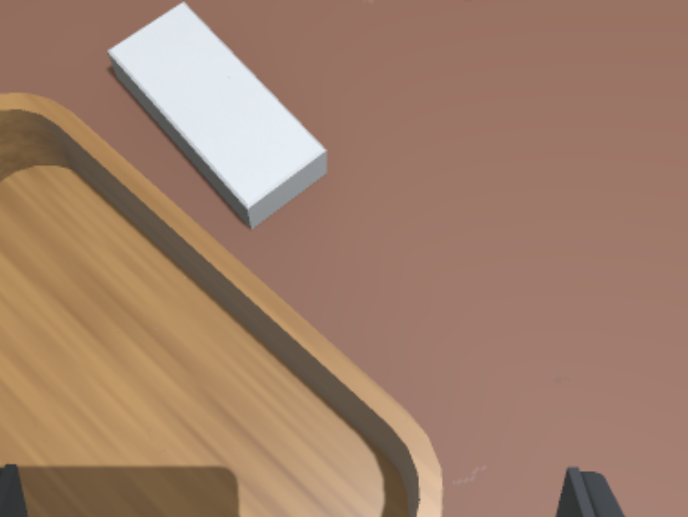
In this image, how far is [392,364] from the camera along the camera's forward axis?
233 millimetres

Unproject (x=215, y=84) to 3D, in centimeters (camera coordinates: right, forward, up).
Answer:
(-3.6, 24.7, 4.8)

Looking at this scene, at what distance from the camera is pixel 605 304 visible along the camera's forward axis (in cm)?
24.0

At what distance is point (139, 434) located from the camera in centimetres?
22.3

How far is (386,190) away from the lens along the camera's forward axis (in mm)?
252

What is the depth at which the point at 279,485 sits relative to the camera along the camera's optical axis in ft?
0.717

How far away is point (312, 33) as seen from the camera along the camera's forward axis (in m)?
0.271

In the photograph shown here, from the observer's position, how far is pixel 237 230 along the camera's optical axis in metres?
0.247

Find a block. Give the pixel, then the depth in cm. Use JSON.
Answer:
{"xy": [219, 113], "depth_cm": 24.4}

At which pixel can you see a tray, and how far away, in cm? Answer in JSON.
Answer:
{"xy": [77, 381], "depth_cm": 22.8}

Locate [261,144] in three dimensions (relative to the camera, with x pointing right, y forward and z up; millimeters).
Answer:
(-22, 240, 31)

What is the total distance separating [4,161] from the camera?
24.2 cm
